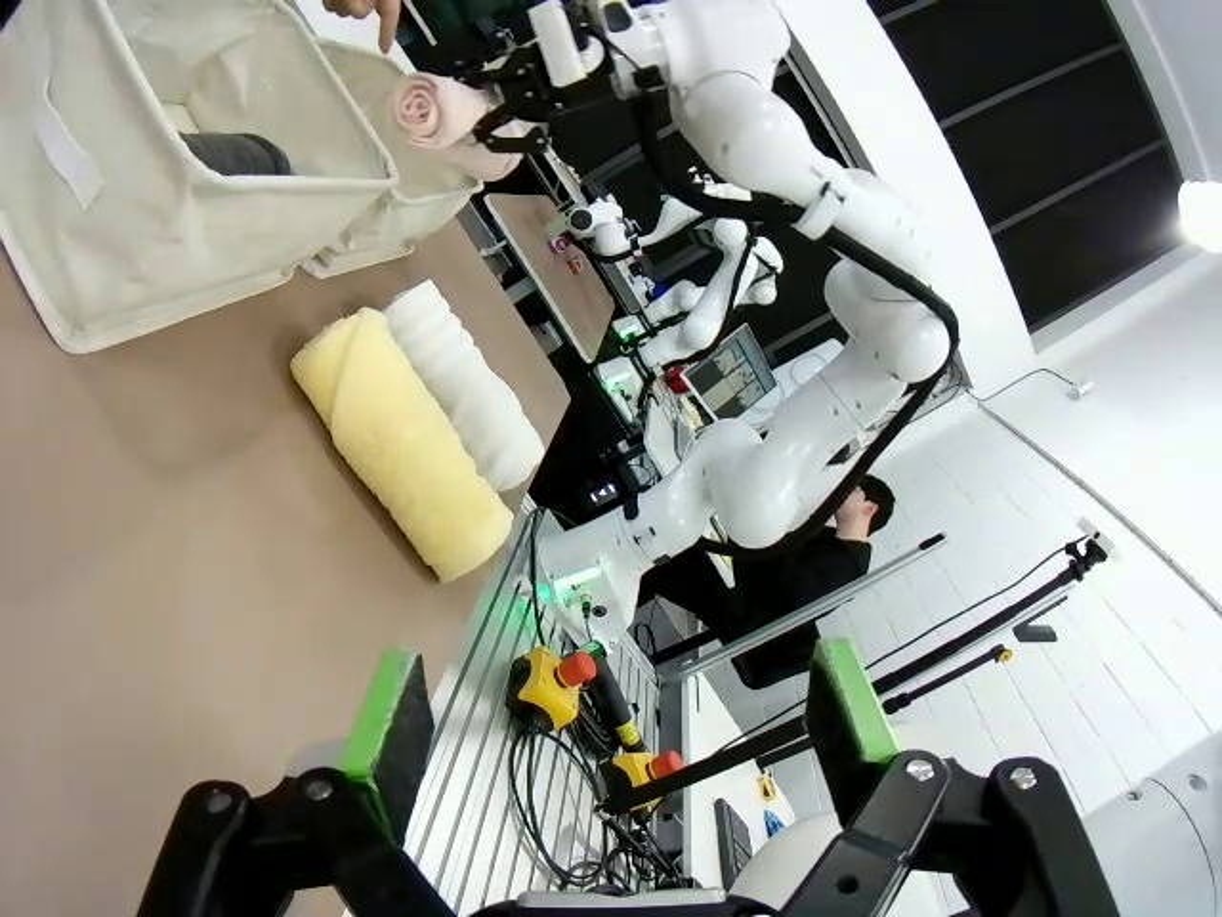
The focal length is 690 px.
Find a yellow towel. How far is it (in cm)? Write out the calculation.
Pixel: (403, 440)
Edge pixels: (324, 328), (478, 565)
Span in the image = sqrt((478 - 324)^2 + (565 - 328)^2) = 283 px
Actual span: about 21.3 cm
Depth = focal length * actual span / span in the image = 690 * 21.3 / 283 = 51.9 cm
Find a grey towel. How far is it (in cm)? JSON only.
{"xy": [239, 155], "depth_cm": 40.7}
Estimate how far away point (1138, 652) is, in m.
2.16
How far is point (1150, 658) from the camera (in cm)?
210.0
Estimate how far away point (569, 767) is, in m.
0.83
